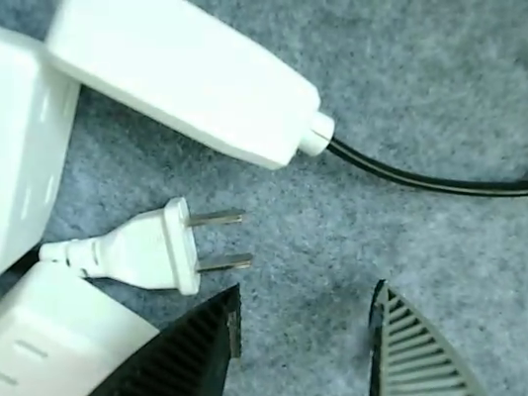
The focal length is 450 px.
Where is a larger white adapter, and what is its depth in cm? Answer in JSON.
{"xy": [188, 84], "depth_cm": 9.2}
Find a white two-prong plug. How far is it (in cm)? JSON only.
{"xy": [138, 252], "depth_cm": 12.4}
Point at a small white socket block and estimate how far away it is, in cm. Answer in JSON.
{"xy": [35, 342], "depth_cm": 11.2}
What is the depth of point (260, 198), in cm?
13.1
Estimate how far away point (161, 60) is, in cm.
9.1
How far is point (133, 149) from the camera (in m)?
0.125
